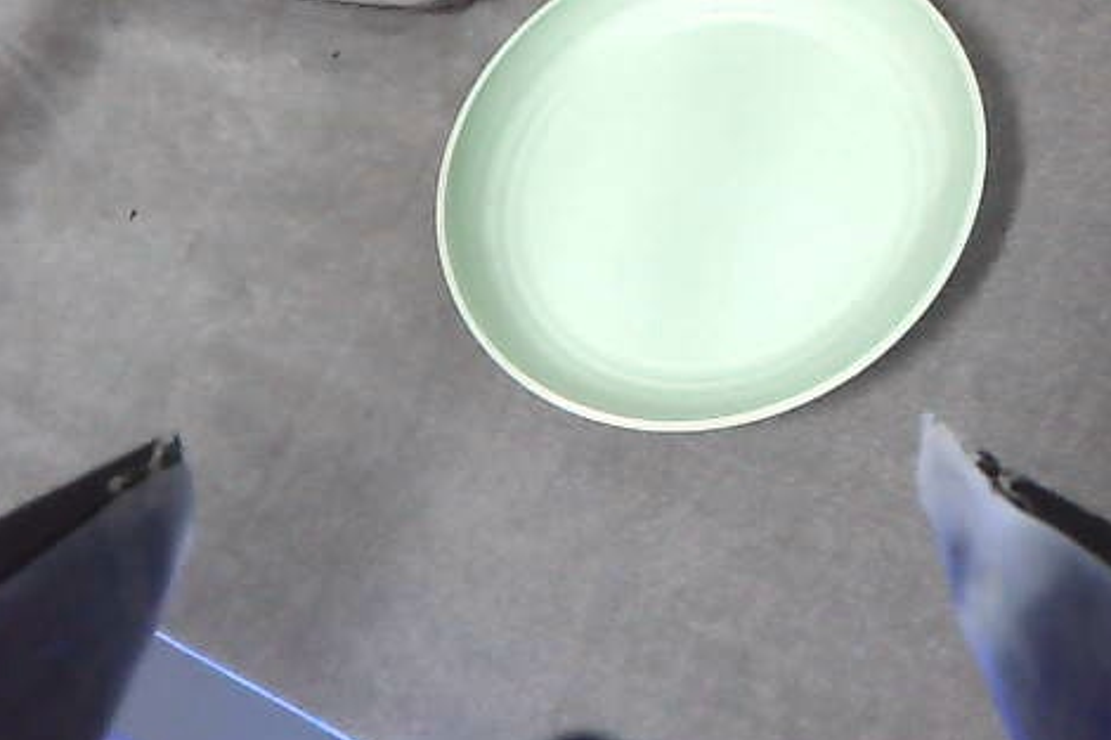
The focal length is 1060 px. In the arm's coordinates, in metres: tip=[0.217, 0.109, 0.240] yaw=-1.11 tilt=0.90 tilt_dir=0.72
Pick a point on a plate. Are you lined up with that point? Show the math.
Plate: pixel (715, 173)
Spot straight below the gripper: (795, 684)
Gap right in the picture ≈ -0.010 m
Gap up in the picture ≈ 0.175 m
Picture right, in the arm's axes = (cos(yaw), sin(yaw)) = (cos(-1.11), sin(-1.11)) = (0.445, -0.896)
Picture up, in the arm's axes = (-sin(yaw), cos(yaw)) = (0.896, 0.445)
Move = gap right × picture right + gap up × picture up = -0.010 × (0.445, -0.896) + 0.175 × (0.896, 0.445) = (0.152, 0.087) m
New position = tip + move = (0.217, 0.109) + (0.152, 0.087) = (0.369, 0.196) m
Distance to move = √(0.152² + 0.087²) = 0.175 m
Lined up (within 0.02 m)? 0.175 ≥ 0.02, so no
